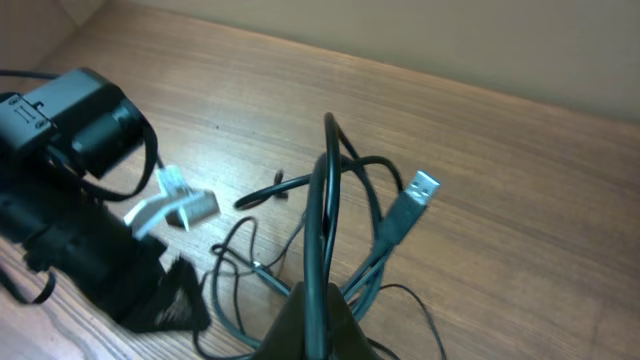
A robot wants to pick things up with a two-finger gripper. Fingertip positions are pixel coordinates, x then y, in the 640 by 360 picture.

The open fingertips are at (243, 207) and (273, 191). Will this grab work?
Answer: No

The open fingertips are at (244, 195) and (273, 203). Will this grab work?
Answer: No

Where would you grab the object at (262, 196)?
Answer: [[258, 184], [258, 214]]

